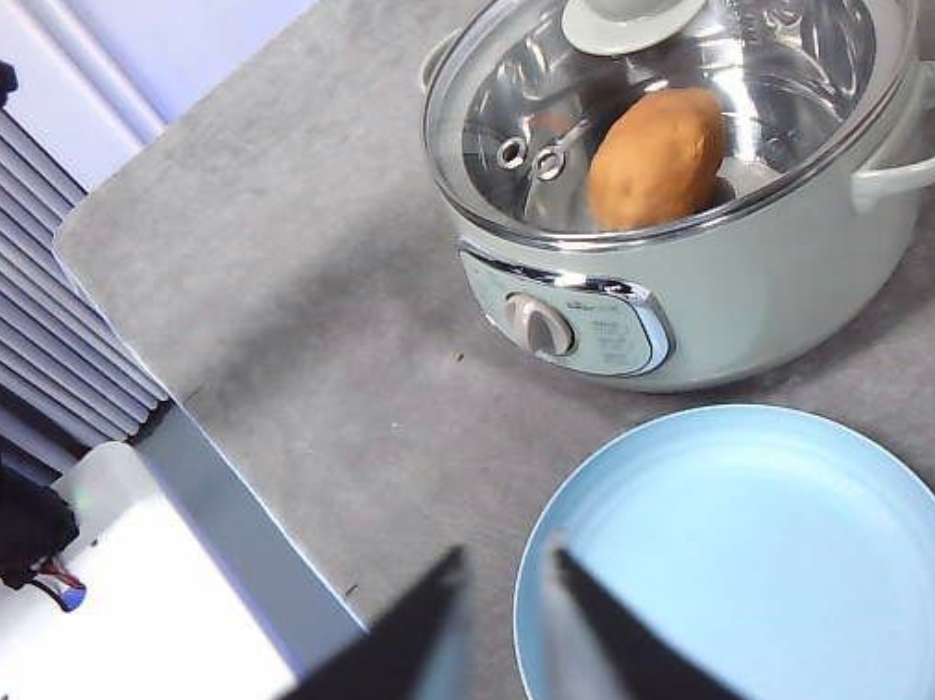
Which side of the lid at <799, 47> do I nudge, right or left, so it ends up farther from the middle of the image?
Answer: Left
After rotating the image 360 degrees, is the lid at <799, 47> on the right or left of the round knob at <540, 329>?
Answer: Right
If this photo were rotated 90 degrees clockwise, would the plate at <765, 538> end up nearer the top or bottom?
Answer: Bottom
